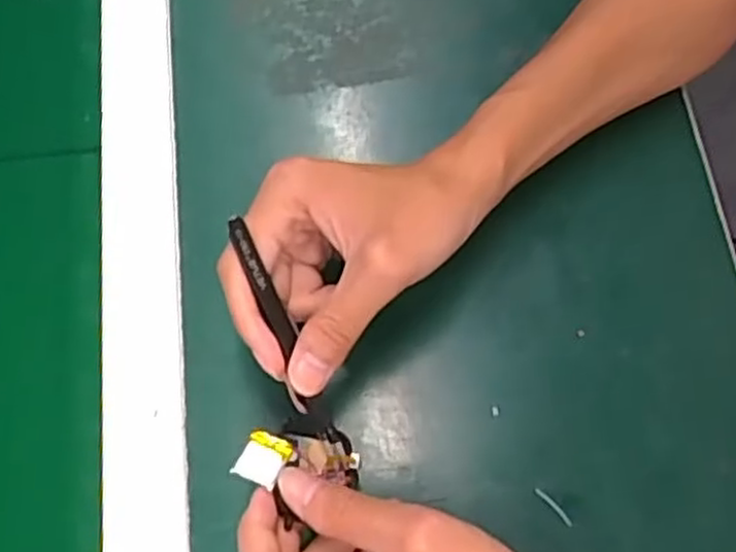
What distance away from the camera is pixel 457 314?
415 millimetres

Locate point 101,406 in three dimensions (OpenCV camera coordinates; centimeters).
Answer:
(-13.7, 6.7, 40.1)

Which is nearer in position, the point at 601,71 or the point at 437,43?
the point at 601,71

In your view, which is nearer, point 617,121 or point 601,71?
point 601,71

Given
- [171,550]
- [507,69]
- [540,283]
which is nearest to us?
[171,550]

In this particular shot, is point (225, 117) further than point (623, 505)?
Yes

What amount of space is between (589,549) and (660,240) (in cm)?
16.8

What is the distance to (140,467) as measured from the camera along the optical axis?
1.272 ft

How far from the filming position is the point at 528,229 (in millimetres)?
427

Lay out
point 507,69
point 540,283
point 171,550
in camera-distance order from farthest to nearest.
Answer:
1. point 507,69
2. point 540,283
3. point 171,550

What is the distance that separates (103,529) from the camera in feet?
1.244

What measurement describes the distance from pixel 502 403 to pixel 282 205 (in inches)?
6.09

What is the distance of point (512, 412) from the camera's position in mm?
394

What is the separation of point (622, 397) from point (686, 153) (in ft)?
0.480

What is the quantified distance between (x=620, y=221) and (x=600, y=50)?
94mm

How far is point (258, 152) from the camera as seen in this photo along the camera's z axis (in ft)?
1.479

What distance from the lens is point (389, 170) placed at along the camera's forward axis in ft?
1.162

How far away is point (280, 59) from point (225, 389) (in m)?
0.203

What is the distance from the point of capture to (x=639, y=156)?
437mm

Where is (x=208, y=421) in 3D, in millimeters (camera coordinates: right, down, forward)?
(-80, 73, 392)

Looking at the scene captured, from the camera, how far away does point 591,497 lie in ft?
1.240

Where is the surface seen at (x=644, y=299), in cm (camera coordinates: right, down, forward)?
(14.7, 1.2, 41.3)

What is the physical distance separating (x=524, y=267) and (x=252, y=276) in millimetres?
161
